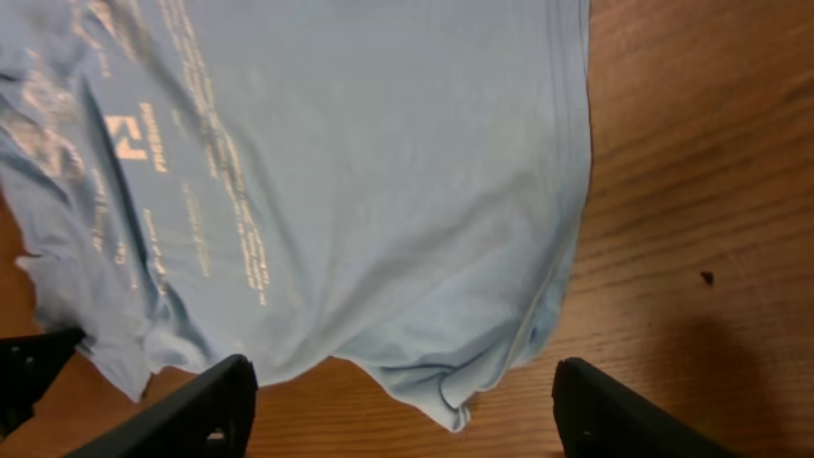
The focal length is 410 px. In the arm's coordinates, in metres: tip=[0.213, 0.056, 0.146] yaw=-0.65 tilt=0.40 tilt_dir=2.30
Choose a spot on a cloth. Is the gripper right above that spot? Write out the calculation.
Cloth: at (295, 166)
Spot straight below the gripper: (514, 200)
Gap right in the image ≈ -0.149 m
Gap up in the image ≈ 0.006 m
Image right, in the arm's axes = (cos(yaw), sin(yaw)) = (cos(-0.65), sin(-0.65)) = (0.796, -0.605)
Image up, in the arm's axes = (-sin(yaw), cos(yaw)) = (0.605, 0.796)
Move = gap right * image right + gap up * image up = -0.149 * (0.796, -0.605) + 0.006 * (0.605, 0.796) = (-0.115, 0.095) m
New position = tip + move = (0.213, 0.056) + (-0.115, 0.095) = (0.098, 0.151) m
Length of the move = sqrt((-0.115)^2 + 0.095^2) = 0.149 m
Lined up (within 0.02 m)? 0.149 >= 0.02, so no
